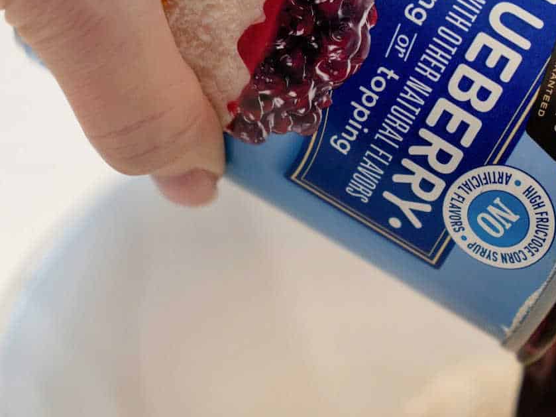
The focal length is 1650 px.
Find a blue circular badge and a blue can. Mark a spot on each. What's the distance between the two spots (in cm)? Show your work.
Blue circular badge: at (500, 217), depth ≈ 33.0 cm
Blue can: at (416, 22), depth ≈ 31.8 cm
Gap in the image plane ≈ 4.1 cm
Depth gap = 33.0 - 31.8 = 1.2 cm
Distance = √(gap in the image plane² + depth gap²) = √(4.1² + 1.2²) = 4.3 cm
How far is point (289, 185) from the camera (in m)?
0.336
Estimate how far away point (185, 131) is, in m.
0.322
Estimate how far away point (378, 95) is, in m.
0.321
